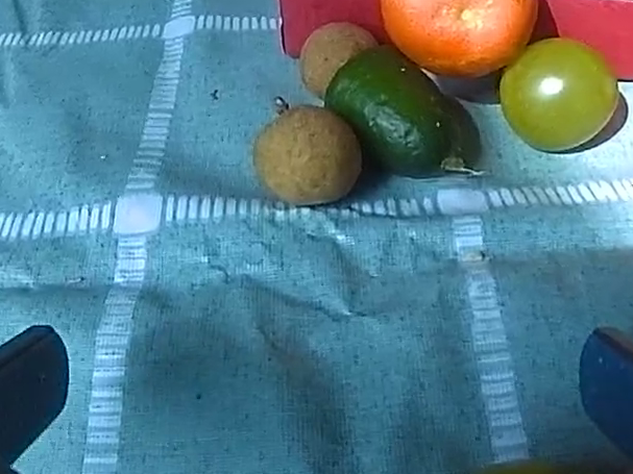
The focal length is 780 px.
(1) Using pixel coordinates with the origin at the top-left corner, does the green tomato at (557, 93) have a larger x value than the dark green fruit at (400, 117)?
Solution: yes
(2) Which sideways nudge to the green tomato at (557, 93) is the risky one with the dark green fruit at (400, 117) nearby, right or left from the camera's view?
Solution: left
